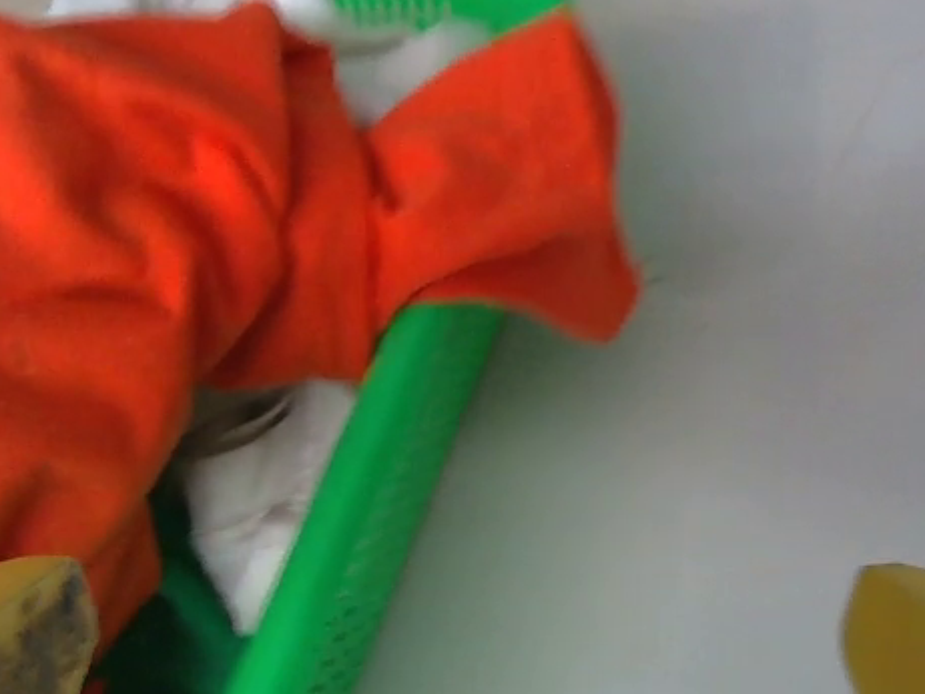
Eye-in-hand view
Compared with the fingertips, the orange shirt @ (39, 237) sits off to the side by 0.087 m left.
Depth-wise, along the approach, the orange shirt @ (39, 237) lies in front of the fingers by 0.080 m.
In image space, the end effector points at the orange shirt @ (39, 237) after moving up.
